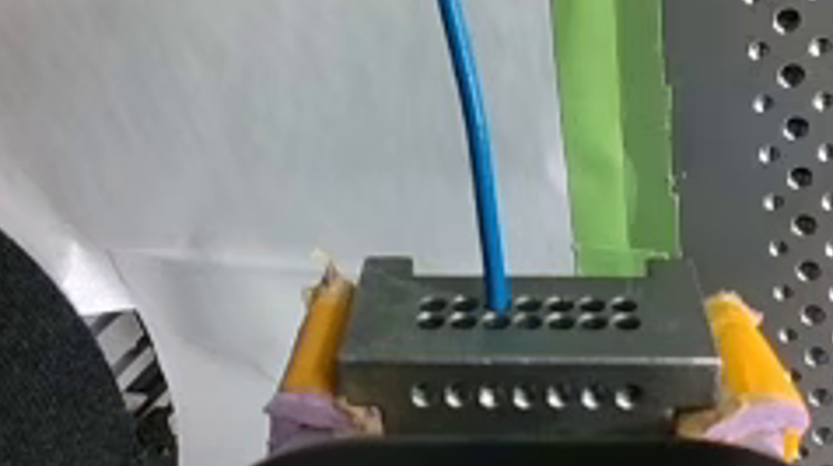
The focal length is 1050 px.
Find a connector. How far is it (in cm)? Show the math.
Position in the image: (523, 355)
Edges: (345, 344), (716, 353)
Size in the image = √((716 - 345)² + (353 - 344)²) = 371 px
True size ≈ 4.3 cm
Distance = focal length · true size / size in the image = 1050 · 4.3 / 371 = 12.2 cm
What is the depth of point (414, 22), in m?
0.406
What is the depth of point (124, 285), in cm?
56.5
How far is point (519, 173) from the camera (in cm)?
41.8
